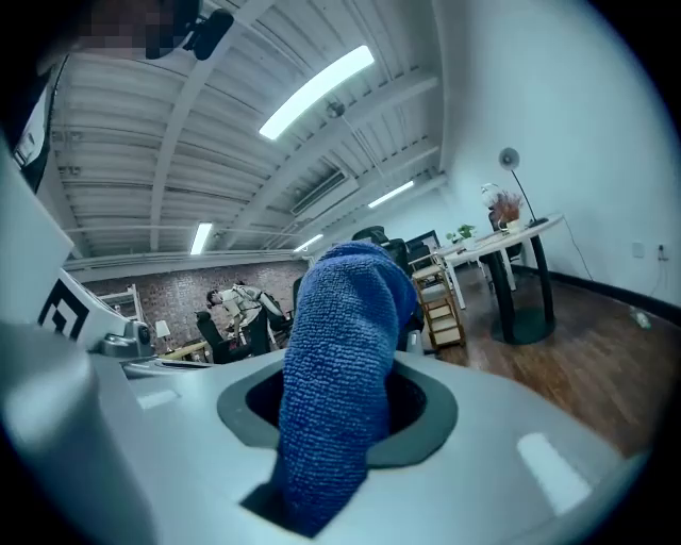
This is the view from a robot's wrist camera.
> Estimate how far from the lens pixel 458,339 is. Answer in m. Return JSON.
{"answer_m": 1.10}
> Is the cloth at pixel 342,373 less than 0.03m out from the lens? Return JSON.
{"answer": false}
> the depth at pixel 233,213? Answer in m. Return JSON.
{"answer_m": 2.98}
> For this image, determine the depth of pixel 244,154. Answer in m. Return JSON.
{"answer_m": 1.84}
